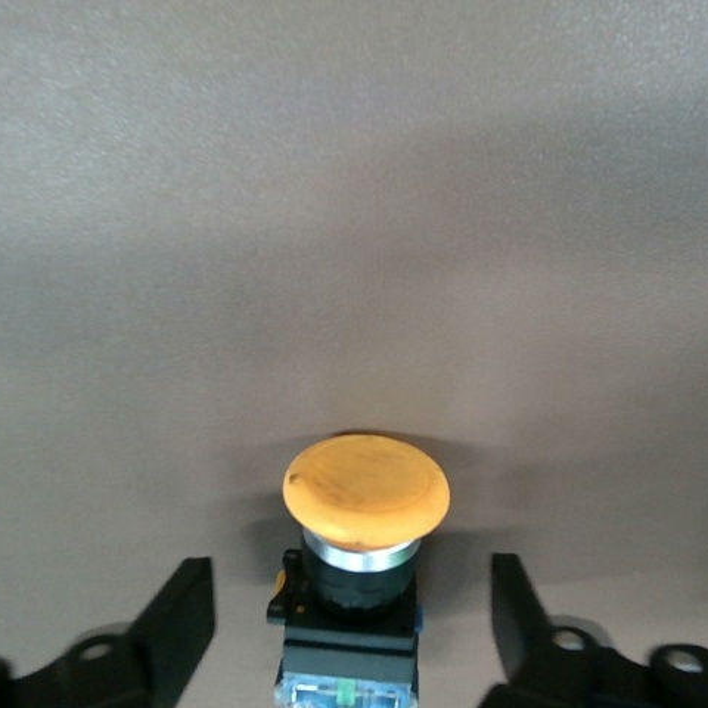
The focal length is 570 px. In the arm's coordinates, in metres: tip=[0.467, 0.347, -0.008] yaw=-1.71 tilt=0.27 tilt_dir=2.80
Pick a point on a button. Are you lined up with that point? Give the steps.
Button: pixel (363, 487)
Spot straight below the gripper: (353, 576)
Gap right in the image ≈ 0.007 m
Gap up in the image ≈ 0.044 m
Image right, in the arm's axes = (cos(yaw), sin(yaw)) = (cos(-1.71), sin(-1.71)) = (-0.139, -0.990)
Image up, in the arm's axes = (-sin(yaw), cos(yaw)) = (0.990, -0.139)
Move = gap right · image right + gap up · image up = 0.007 · (-0.139, -0.990) + 0.044 · (0.990, -0.139) = (0.043, -0.013) m
New position = tip + move = (0.467, 0.347) + (0.043, -0.013) = (0.510, 0.334) m
Distance to move = √(0.043² + (-0.013)²) = 0.045 m
Lined up (within 0.02 m)? 0.045 ≥ 0.02, so no
